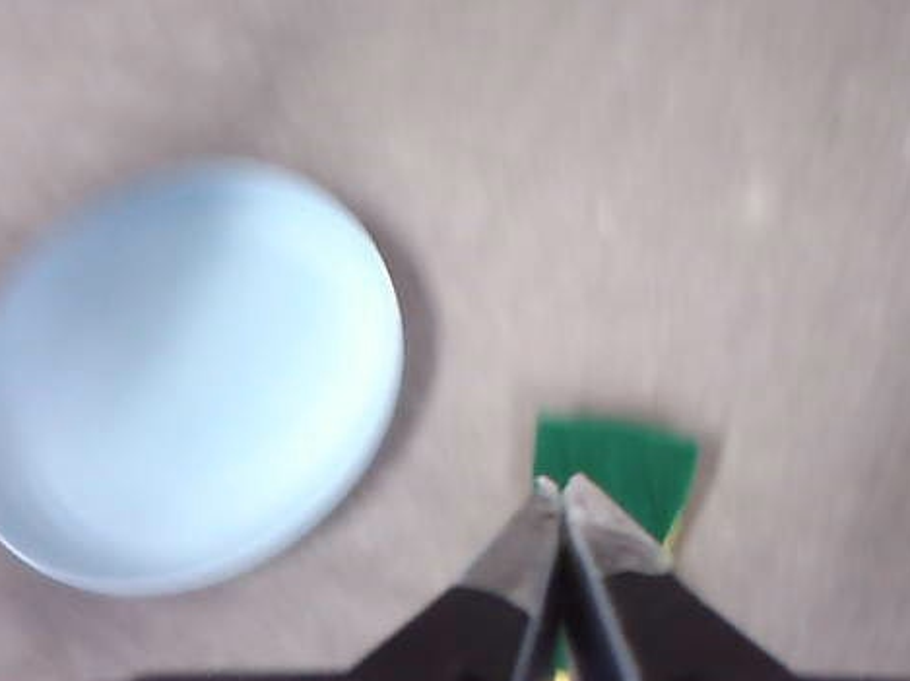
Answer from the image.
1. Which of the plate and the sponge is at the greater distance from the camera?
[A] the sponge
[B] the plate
B
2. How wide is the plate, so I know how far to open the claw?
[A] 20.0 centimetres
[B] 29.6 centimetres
A
